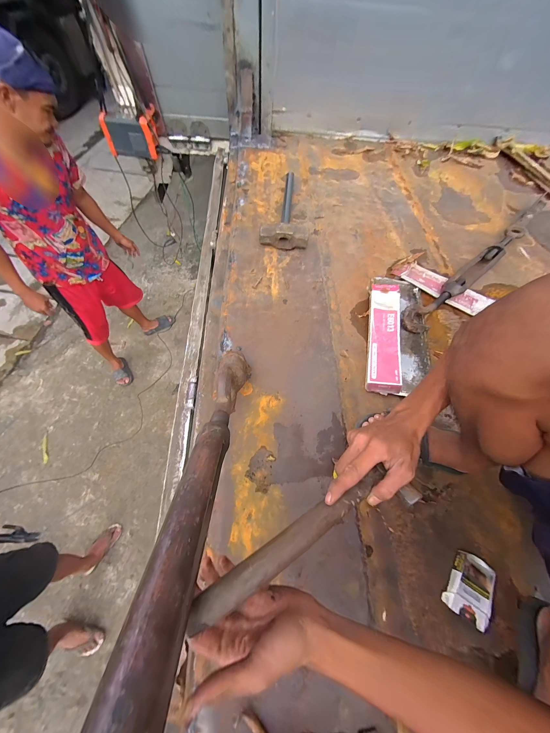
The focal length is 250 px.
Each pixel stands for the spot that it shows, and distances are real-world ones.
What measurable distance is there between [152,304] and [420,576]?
233.7cm

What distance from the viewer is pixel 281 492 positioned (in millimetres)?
506

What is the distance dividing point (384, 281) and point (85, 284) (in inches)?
54.75

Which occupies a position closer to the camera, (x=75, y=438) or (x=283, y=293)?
(x=283, y=293)

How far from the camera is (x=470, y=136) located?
42.53 inches

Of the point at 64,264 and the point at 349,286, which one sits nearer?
the point at 349,286

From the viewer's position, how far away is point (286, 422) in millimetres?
571

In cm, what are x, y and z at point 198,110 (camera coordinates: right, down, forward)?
(-35.7, -119.8, 116.1)

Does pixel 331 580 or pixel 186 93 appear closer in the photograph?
pixel 331 580

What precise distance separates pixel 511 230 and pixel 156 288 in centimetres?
231.8

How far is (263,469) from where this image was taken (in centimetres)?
52.7

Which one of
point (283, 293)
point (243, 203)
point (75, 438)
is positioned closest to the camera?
point (283, 293)

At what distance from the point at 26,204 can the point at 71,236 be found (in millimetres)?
186

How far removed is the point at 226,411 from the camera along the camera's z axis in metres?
0.420

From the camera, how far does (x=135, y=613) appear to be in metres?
0.154

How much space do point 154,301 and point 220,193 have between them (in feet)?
4.540

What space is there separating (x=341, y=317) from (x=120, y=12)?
1353 millimetres

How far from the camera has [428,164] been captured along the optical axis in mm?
1063

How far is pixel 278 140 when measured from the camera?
3.669 ft

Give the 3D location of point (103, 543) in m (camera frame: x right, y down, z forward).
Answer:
(-0.886, 0.915, 1.299)

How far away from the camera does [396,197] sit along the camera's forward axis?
95.2cm

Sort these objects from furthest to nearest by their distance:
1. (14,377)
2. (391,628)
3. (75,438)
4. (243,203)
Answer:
1. (14,377)
2. (75,438)
3. (243,203)
4. (391,628)

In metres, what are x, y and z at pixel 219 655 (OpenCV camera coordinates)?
(-0.055, 0.288, 0.252)
